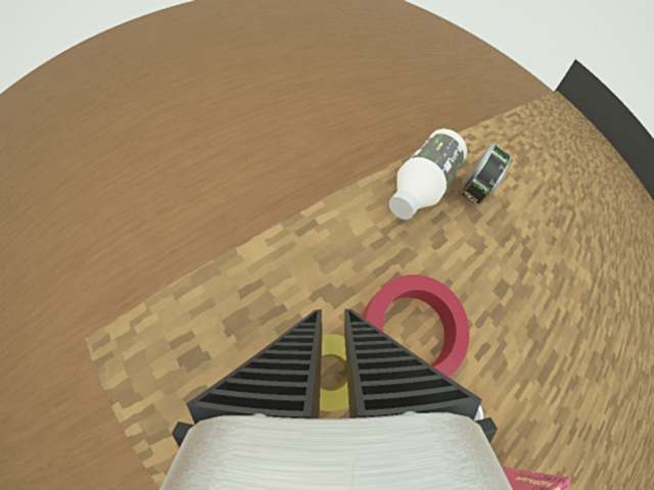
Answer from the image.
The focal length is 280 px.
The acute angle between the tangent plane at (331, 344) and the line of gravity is 90°.
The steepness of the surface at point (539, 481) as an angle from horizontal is 90°.
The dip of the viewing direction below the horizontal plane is 61°.
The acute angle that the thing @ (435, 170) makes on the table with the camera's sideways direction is 52°.
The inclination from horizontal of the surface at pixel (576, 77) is 90°.
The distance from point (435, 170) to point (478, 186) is 0.07m.
